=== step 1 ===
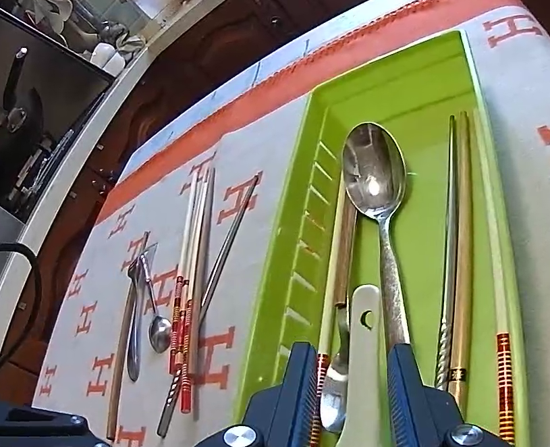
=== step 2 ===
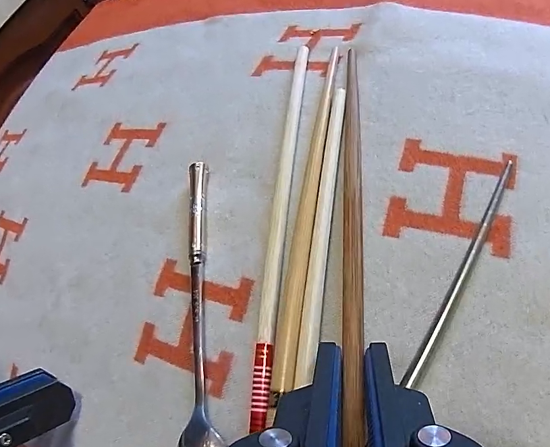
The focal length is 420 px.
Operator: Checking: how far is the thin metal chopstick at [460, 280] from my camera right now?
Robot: 11.6 centimetres, roughly.
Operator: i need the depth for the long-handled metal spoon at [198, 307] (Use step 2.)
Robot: Somewhere near 14.3 centimetres.
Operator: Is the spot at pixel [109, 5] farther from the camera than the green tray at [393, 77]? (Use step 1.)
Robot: Yes
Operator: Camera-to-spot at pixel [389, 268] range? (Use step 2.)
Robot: Estimated at 12.7 centimetres.
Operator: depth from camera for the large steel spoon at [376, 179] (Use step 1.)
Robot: It's about 22.5 centimetres away.
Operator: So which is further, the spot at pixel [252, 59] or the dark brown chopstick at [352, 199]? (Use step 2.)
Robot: The spot at pixel [252, 59] is more distant.
